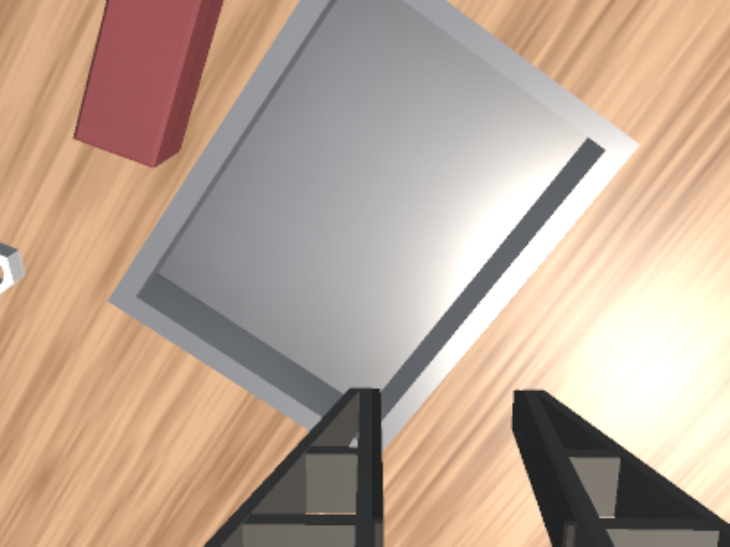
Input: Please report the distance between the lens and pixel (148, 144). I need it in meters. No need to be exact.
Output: 0.21 meters
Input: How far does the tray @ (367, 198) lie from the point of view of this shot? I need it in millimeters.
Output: 240 millimeters
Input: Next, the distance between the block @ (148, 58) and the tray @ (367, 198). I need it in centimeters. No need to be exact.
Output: 8 centimeters
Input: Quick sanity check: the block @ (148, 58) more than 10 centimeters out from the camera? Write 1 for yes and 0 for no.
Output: 1
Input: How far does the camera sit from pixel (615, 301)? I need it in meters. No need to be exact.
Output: 0.25 meters
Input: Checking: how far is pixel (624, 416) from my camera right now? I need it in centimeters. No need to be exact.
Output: 27 centimeters
